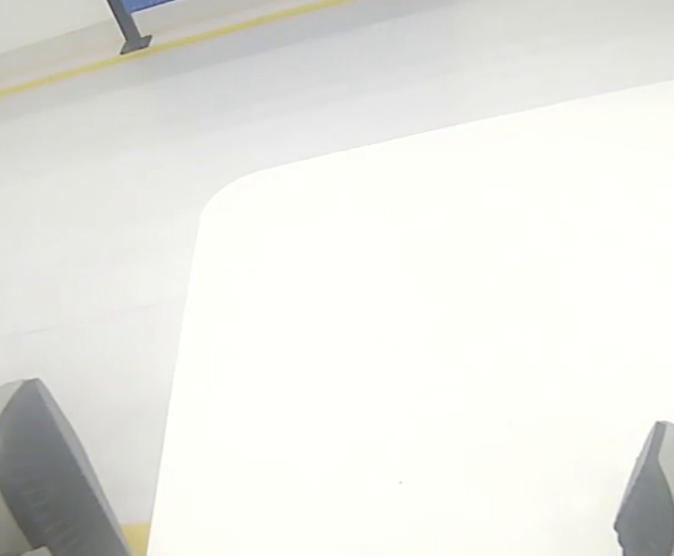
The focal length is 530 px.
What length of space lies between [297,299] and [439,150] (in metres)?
0.182

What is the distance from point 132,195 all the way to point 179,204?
213 mm

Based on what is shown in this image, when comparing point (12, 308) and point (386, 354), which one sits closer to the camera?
point (386, 354)

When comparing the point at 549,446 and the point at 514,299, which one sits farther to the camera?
the point at 514,299

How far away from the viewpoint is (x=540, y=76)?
179.5 centimetres

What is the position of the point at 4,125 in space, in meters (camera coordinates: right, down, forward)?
(-1.406, -0.595, 2.544)

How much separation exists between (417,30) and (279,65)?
53.0 cm

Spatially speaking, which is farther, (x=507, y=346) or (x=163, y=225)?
(x=163, y=225)

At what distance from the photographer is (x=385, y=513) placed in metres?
0.241

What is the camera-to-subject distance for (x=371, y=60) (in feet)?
7.014

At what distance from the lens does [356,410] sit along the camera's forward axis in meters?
0.297

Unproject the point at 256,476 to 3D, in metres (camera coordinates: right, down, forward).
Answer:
(-0.044, 0.109, 0.277)

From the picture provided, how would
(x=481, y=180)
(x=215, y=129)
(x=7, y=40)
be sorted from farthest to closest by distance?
(x=7, y=40) > (x=215, y=129) > (x=481, y=180)

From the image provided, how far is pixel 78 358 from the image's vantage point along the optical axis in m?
1.436

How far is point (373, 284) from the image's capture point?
1.230 feet

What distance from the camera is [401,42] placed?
7.121 feet

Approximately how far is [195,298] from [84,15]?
8.649 feet

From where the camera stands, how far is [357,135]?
1816 millimetres

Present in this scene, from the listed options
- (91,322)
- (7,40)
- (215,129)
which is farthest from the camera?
(7,40)

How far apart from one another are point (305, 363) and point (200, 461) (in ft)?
0.286

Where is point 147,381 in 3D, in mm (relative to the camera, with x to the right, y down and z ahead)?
(-467, 268, 1318)

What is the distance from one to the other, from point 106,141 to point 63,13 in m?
0.767

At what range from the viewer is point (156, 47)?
2.683 meters
